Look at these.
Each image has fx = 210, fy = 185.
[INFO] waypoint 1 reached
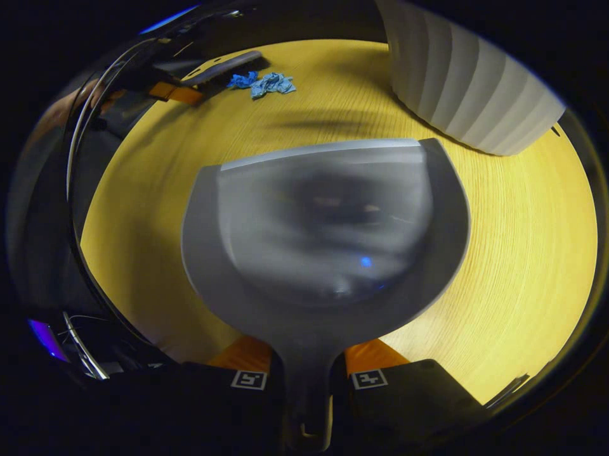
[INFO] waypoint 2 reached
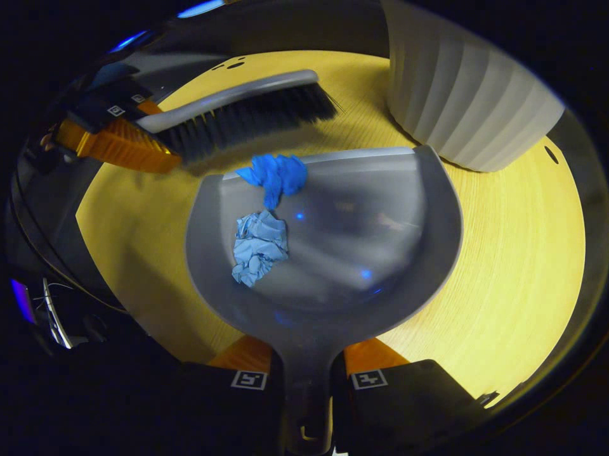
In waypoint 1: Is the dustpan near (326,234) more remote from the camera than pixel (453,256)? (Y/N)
Y
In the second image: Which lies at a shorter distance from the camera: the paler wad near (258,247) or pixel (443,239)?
Pixel (443,239)
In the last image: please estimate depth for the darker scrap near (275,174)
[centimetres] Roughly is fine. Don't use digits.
Sixteen centimetres
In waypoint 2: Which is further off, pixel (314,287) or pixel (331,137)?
Pixel (331,137)
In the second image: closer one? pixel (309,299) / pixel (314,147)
Pixel (309,299)
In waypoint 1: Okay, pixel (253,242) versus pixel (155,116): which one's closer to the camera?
Pixel (253,242)
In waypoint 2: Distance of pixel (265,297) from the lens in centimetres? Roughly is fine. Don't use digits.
Fourteen centimetres
